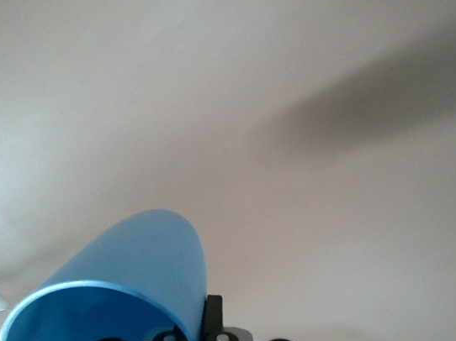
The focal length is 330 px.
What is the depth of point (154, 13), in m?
0.338
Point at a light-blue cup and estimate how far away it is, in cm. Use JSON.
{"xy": [134, 285], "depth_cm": 11.7}
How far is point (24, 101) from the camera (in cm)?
45.6
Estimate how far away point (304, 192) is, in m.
0.417
